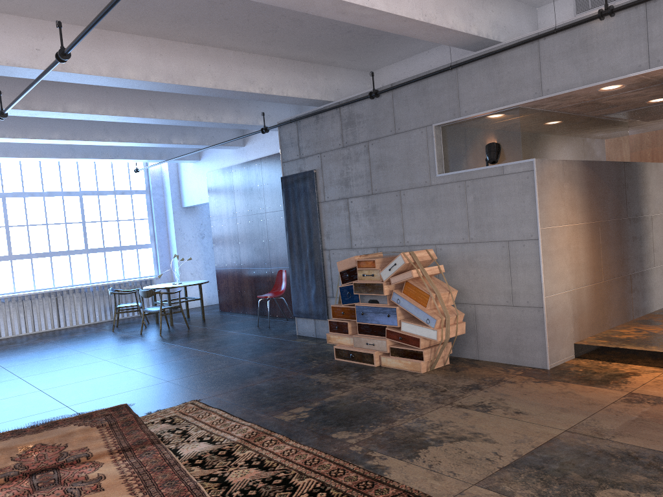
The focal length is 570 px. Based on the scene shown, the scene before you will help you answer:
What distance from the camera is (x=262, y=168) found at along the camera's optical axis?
1121 centimetres

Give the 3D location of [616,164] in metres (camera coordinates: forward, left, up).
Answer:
(6.96, -3.16, 1.17)

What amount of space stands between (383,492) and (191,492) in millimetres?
1223

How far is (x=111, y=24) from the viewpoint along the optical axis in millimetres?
6062

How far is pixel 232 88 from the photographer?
23.6ft

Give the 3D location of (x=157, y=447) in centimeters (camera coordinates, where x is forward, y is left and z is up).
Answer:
(445, 154, -145)

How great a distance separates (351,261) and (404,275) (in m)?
0.94

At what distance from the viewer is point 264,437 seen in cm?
449

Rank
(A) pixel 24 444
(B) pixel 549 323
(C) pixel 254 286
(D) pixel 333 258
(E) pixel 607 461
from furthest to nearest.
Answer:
(C) pixel 254 286
(D) pixel 333 258
(B) pixel 549 323
(A) pixel 24 444
(E) pixel 607 461

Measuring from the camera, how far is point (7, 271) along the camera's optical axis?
12049mm

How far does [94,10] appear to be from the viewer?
5666mm

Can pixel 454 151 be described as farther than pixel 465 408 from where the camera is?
Yes

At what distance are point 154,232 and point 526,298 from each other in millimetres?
10664

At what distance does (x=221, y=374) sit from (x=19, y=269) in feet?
25.5

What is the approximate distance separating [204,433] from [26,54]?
412 cm

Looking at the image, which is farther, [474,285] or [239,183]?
[239,183]

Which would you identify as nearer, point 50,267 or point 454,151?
point 454,151

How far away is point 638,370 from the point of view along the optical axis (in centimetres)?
553

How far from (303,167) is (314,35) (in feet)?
6.99

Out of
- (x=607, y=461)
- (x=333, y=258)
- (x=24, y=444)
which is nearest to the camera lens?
(x=607, y=461)

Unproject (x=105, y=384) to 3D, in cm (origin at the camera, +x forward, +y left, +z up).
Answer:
(690, 301, -148)

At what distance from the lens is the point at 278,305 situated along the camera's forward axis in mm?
10646

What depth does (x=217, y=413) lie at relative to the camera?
17.1ft
